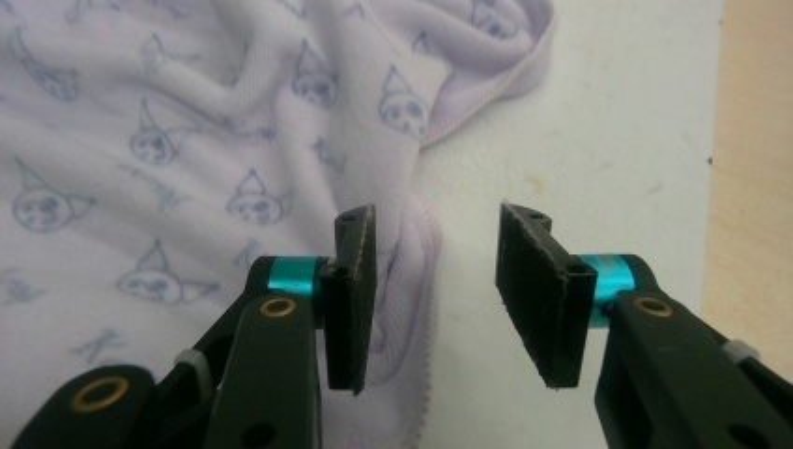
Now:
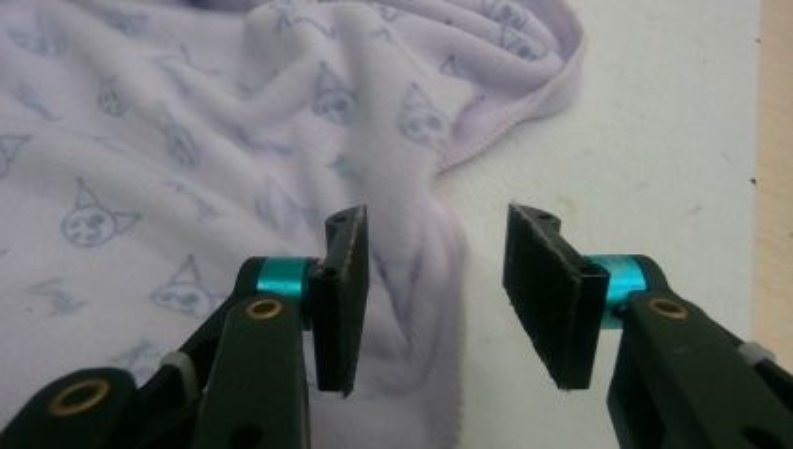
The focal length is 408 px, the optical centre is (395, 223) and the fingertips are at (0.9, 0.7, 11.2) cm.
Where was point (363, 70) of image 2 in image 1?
[339, 52]
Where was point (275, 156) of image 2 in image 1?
[250, 140]
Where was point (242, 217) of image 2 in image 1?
[207, 201]
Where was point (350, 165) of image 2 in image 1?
[329, 152]
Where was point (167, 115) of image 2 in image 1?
[126, 99]
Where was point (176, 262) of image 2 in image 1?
[142, 248]
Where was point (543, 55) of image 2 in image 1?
[513, 33]
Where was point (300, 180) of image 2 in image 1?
[276, 163]
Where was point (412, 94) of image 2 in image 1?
[391, 78]
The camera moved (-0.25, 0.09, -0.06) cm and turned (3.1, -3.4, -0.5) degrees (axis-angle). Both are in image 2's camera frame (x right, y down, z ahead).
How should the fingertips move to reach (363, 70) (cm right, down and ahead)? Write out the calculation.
Match in image 1: (339, 52)
Lens distortion: small
Without the rotation = (339, 52) rotated by (-3.1, 3.4, 0.5) degrees = (366, 78)
Disparity in y = 78 - 70 = 8 px, too small to triangulate
Depth ≈ 17.1 cm
Right of the camera = (x - centre x) * depth / focal length = (363 - 395) * 17.1 / 408 = -1.3 cm
Down from the camera = (y - centre y) * depth / focal length = (70 - 223) * 17.1 / 408 = -6.4 cm
From the fingertips = (right, down, depth) - fingertips = (-1.3, -6.4, 17.1) - (0.9, 0.7, 11.2) = (-2.2, -7.1, 5.9) cm
Would the fingertips close on that exact spot? no
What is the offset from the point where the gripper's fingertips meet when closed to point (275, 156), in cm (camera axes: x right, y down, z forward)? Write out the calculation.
Match in image 1: (250, 140)
Lens distortion: small
Without the rotation = (250, 140) rotated by (-3.1, 3.4, 0.5) degrees = (279, 163)
Disparity in y = 163 - 156 = 7 px, too small to triangulate
Depth ≈ 16.4 cm
Right of the camera = (x - centre x) * depth / focal length = (275 - 395) * 16.4 / 408 = -4.8 cm
Down from the camera = (y - centre y) * depth / focal length = (156 - 223) * 16.4 / 408 = -2.7 cm
From the fingertips = (right, down, depth) - fingertips = (-4.8, -2.7, 16.4) - (0.9, 0.7, 11.2) = (-5.7, -3.4, 5.2) cm
Would the fingertips close on that exact spot? no
